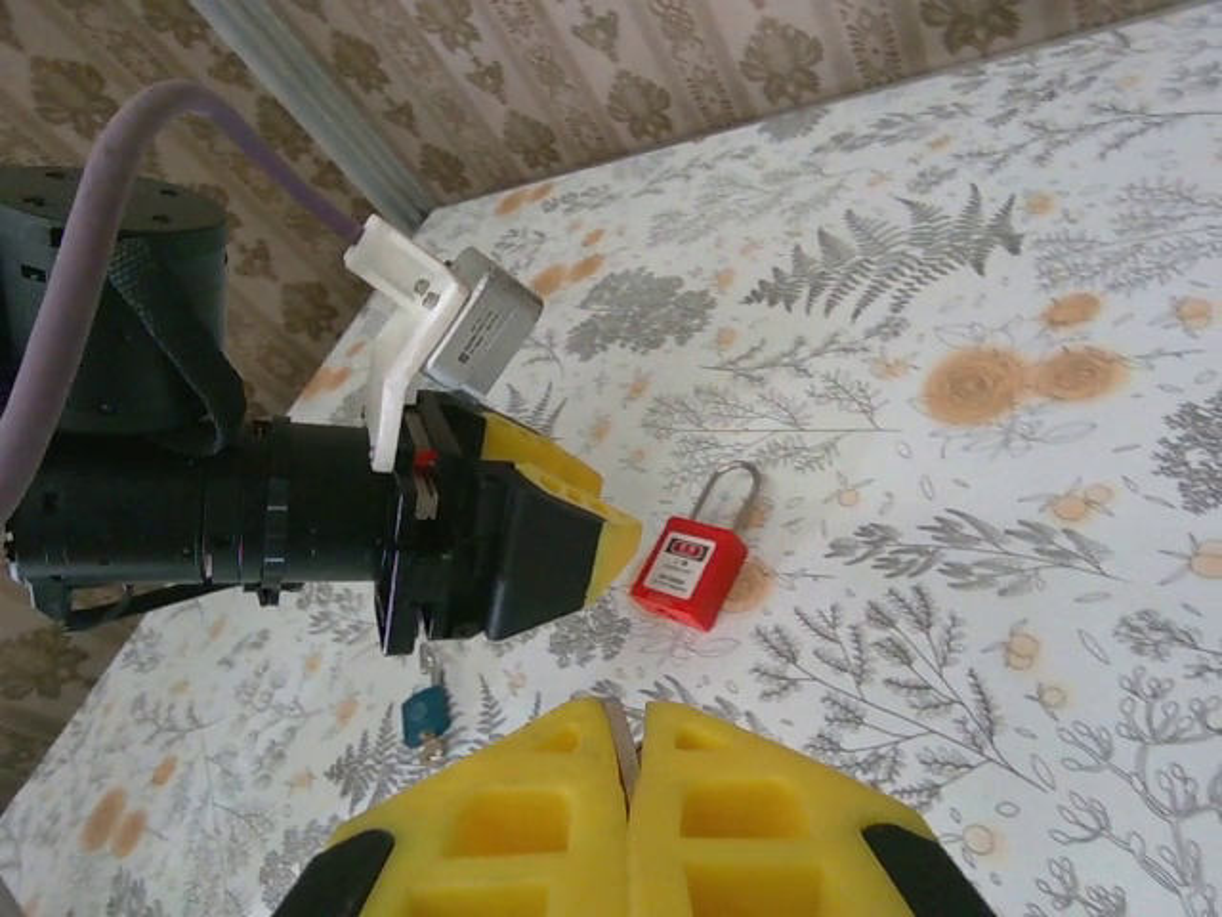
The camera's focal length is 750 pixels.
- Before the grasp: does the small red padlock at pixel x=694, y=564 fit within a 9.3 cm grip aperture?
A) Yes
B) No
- A) Yes
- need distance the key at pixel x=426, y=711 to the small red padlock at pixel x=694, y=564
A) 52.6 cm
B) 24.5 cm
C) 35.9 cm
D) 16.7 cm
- D) 16.7 cm
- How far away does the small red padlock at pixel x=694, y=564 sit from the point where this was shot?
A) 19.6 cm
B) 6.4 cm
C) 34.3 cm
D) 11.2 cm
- C) 34.3 cm
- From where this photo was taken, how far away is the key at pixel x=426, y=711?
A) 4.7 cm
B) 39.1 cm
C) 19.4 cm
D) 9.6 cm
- B) 39.1 cm
